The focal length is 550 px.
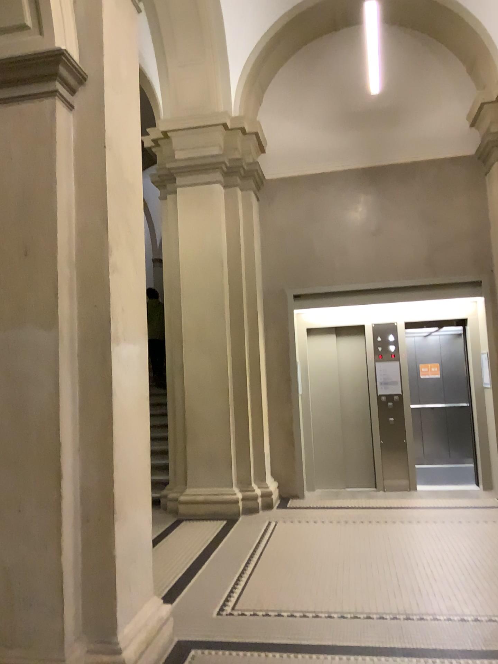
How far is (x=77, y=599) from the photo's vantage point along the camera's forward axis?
2736 millimetres

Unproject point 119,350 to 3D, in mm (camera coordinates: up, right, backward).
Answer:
(-138, -701, -3000)

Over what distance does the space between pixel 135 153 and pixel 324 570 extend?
3.33 m

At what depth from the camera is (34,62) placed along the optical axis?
2.84 meters

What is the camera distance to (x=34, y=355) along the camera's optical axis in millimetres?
2744

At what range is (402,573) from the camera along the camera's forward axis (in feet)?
13.5

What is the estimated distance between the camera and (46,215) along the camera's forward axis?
2820mm

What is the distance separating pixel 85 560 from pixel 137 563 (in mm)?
344

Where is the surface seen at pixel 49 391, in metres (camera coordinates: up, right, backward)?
(-0.33, -0.97, -2.70)

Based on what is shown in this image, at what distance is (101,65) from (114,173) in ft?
2.02

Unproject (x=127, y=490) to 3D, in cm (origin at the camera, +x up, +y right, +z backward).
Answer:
(-90, -66, -301)

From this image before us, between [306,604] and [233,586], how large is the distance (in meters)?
0.62

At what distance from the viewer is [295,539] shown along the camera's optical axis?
16.3 ft

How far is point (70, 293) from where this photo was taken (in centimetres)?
279

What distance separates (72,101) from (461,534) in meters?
4.41

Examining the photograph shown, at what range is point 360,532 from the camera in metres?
4.99

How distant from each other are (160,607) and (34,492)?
1.22m

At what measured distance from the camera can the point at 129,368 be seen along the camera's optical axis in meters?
3.12
